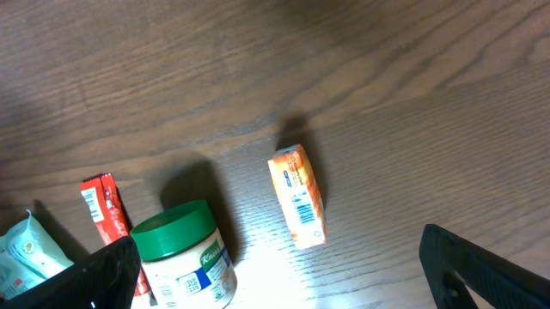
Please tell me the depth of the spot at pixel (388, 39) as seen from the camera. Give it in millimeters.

The depth is 239 mm.

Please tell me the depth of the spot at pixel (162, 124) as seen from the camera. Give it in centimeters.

It's roughly 26.2 cm from the lens.

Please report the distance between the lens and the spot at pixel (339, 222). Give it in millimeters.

That's 262 mm.

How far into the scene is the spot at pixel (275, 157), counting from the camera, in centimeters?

Looks like 21.0 cm.

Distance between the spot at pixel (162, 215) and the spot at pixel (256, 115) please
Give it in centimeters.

12.2 cm

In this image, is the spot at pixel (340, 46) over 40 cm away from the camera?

No.

